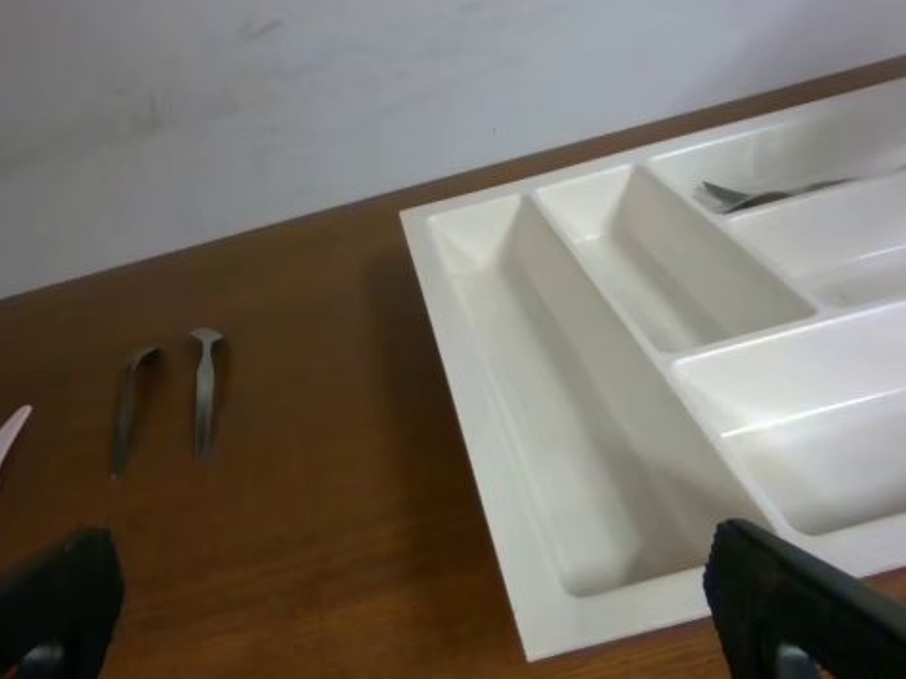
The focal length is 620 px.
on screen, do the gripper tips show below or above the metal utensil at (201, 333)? Below
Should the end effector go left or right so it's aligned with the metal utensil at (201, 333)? Left
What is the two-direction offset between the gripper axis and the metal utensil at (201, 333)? 16.8 centimetres left; 13.6 centimetres down
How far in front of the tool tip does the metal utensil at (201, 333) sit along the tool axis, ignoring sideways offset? About 35.8 centimetres
